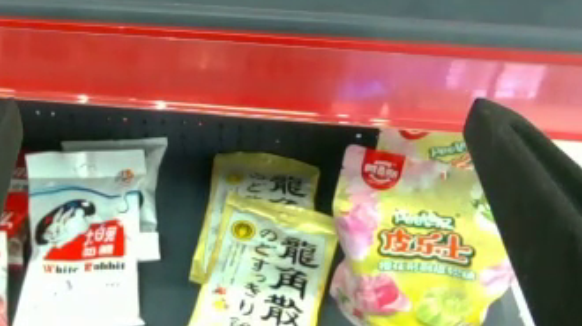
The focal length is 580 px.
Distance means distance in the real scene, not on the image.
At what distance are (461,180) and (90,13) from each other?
0.375 metres

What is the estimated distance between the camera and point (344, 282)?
618 millimetres

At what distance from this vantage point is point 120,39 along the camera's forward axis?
253mm

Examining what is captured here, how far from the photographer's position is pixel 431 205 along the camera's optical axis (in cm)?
53.9

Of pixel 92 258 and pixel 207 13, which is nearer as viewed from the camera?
pixel 207 13

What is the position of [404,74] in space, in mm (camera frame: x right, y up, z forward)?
(49, 39, 266)

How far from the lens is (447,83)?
269 mm

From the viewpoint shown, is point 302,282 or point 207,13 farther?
point 302,282

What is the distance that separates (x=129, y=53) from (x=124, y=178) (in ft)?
1.441

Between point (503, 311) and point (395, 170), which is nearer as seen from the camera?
point (395, 170)

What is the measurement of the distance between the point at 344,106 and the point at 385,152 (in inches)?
10.99

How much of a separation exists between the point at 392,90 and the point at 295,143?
50.0 centimetres

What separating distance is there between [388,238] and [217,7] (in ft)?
1.141

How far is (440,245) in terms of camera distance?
0.552m

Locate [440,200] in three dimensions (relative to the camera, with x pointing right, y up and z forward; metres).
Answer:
(0.127, -0.032, 0.537)

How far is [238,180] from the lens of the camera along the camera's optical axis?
0.728m

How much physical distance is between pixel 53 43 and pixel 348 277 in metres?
0.422

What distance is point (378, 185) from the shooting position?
0.543 metres

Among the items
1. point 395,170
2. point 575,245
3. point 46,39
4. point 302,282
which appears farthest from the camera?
point 302,282

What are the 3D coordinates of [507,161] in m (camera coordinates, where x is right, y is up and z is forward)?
(0.040, 0.000, 0.117)

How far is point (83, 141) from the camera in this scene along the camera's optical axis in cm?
70.7

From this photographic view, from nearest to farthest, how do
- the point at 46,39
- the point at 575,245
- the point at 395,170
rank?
the point at 575,245 → the point at 46,39 → the point at 395,170

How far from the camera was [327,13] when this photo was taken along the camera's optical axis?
0.266 meters
